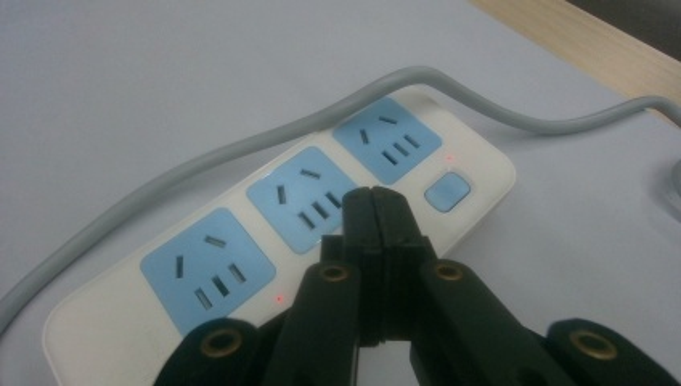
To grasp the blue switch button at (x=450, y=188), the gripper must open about 1.1 cm.
